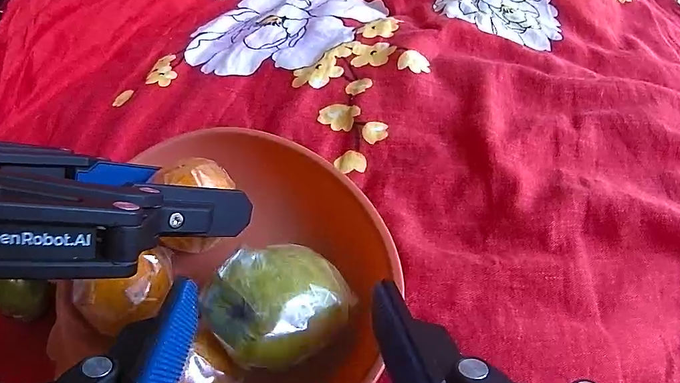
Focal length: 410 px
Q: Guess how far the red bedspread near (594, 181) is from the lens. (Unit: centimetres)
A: 14.4 cm
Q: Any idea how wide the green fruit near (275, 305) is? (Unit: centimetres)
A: 4.3 cm
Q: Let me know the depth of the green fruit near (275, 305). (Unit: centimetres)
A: 11.9 cm
